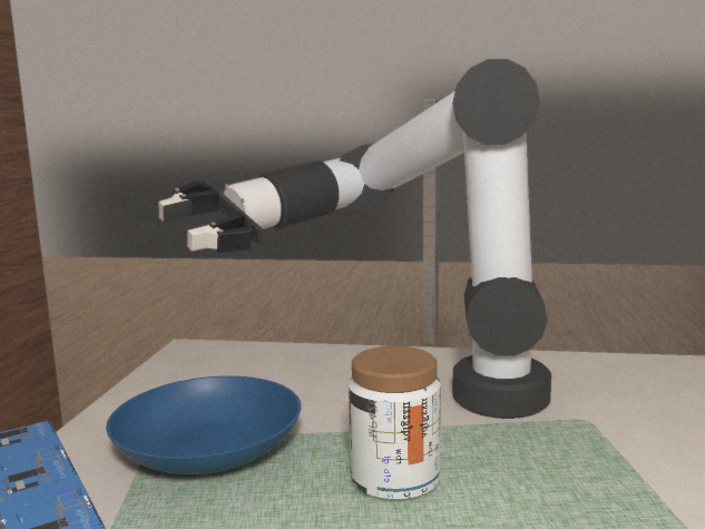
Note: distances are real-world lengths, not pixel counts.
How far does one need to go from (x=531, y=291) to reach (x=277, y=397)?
26.4cm

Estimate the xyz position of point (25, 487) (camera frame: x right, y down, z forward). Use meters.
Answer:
(-0.204, 0.139, 0.435)

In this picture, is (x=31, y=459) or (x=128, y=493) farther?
(x=128, y=493)

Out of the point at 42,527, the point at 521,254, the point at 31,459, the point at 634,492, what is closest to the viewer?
the point at 42,527

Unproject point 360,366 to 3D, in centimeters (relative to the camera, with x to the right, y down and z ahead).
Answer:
(0.6, 7.9, 53.2)

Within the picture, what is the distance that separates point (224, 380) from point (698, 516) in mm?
436

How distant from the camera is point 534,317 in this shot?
65.9 cm

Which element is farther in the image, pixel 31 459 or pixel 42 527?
pixel 31 459

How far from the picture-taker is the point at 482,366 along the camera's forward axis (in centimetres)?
69.9

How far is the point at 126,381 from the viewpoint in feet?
2.627

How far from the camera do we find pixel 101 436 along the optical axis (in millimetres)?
667

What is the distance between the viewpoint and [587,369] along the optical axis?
80.2 centimetres

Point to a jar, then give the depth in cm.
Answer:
(394,422), 51.8 cm

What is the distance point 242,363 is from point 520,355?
343mm

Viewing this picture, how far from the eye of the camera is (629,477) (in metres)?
0.565

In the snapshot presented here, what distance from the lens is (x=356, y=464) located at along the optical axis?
1.788 feet

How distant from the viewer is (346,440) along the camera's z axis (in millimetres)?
641

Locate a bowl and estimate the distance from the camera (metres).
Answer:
(204, 423), 0.673 metres

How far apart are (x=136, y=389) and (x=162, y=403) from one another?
0.118 m
